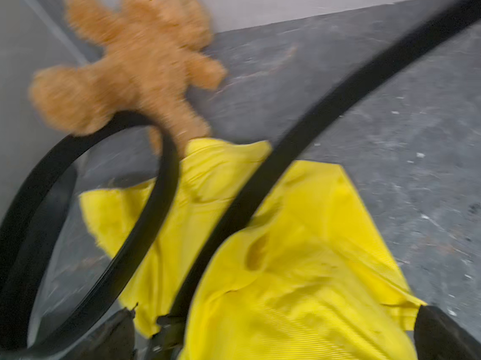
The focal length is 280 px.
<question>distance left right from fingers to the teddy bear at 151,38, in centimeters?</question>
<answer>18.1 centimetres left</answer>
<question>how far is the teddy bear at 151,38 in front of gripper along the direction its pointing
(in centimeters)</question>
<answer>38.3 centimetres</answer>
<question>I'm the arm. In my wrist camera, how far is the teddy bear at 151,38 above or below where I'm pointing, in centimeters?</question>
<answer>5.8 centimetres up</answer>
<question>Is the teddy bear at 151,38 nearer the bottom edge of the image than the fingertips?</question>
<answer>no</answer>
